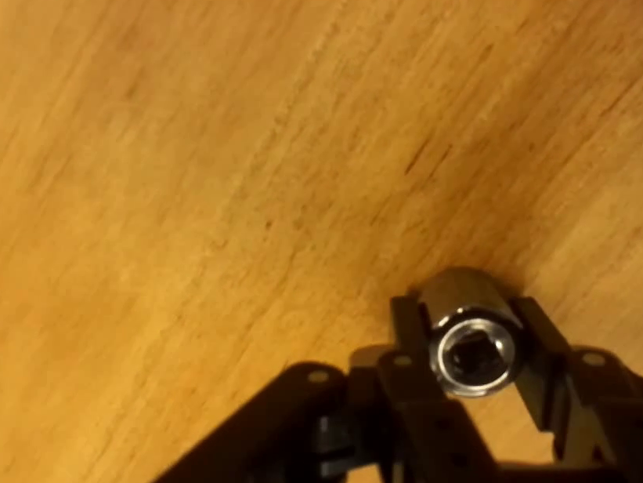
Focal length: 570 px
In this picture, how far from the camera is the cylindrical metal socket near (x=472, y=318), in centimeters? 14.6 centimeters
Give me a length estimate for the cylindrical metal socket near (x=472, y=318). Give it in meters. 0.036 meters
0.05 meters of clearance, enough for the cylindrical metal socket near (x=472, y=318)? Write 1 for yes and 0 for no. 1
